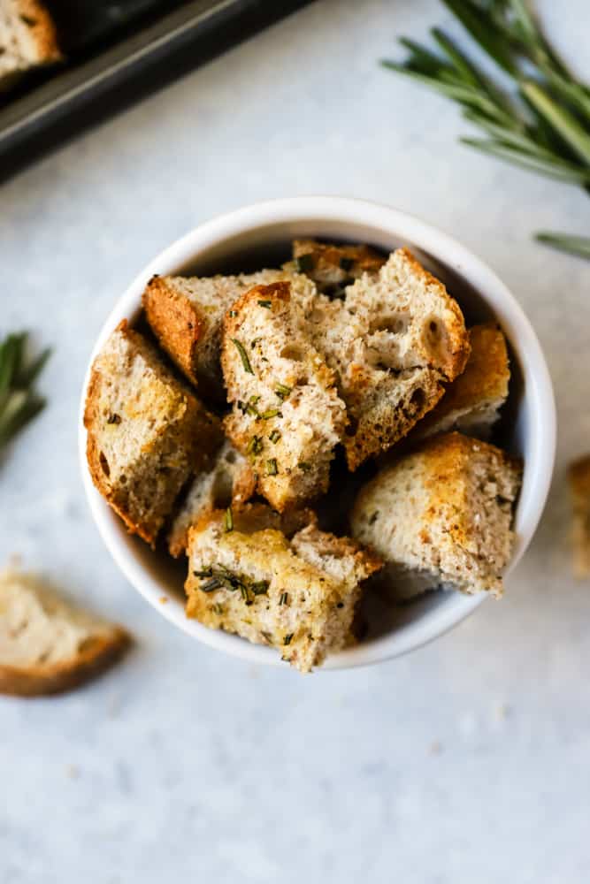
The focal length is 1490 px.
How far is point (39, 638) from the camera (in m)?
0.371
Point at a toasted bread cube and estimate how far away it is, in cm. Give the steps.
Position in the image: (279, 397)
Edges: (258, 285), (301, 505)
Apparent size = sqrt((301 - 258)^2 + (505 - 285)^2) = 224 px
True size: about 4.1 cm
Distance = focal length * true size / apparent size = 1490 * 4.1 / 224 = 27.3 cm
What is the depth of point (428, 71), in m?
0.351
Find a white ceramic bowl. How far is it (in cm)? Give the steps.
Position in the image: (472, 295)
Edges: (324, 666), (377, 207)
Apparent size = sqrt((377 - 324)^2 + (666 - 207)^2) = 462 px
True size: about 9.1 cm
Distance = focal length * true size / apparent size = 1490 * 9.1 / 462 = 29.3 cm
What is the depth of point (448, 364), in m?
0.275
